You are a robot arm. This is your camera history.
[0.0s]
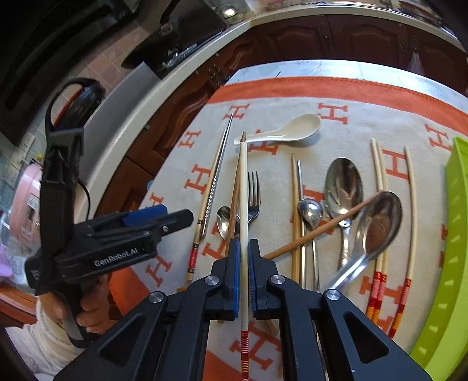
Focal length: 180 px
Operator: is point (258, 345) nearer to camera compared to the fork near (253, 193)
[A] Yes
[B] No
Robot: A
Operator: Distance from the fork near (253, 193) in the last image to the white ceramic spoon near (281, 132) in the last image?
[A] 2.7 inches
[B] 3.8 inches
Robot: B
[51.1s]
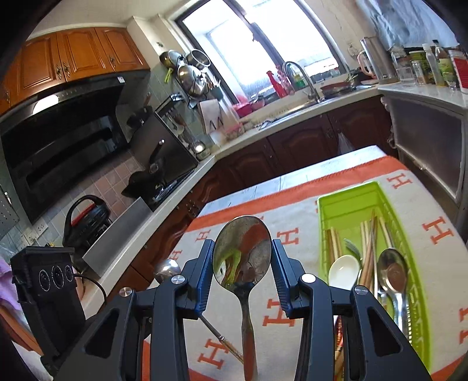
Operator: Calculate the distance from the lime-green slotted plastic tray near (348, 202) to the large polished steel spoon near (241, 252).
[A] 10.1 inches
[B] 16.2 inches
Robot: A
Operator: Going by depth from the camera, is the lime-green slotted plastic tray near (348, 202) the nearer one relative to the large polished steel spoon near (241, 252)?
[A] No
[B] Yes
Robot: A
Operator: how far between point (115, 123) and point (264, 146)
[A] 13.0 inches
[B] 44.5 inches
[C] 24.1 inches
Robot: B
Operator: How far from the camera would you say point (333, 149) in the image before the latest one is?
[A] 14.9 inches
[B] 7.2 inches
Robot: B
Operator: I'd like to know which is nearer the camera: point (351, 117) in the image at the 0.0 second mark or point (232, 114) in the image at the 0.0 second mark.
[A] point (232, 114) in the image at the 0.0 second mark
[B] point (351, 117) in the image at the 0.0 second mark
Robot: B
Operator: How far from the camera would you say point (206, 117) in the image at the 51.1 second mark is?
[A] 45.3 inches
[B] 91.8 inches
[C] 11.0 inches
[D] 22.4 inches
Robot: A
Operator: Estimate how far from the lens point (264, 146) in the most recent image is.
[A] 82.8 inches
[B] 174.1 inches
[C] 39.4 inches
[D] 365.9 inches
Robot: C
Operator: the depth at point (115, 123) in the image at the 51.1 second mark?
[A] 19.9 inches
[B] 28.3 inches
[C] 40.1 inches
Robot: C
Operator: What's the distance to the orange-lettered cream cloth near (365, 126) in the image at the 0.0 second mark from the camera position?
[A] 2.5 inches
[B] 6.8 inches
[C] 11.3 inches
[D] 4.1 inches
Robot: B
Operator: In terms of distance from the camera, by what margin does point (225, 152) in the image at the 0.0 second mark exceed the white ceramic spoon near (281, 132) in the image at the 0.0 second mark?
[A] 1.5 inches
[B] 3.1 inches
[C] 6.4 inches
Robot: A
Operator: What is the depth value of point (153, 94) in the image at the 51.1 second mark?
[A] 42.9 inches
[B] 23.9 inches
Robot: A
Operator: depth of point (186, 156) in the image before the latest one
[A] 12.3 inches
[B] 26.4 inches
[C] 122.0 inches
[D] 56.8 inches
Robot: A
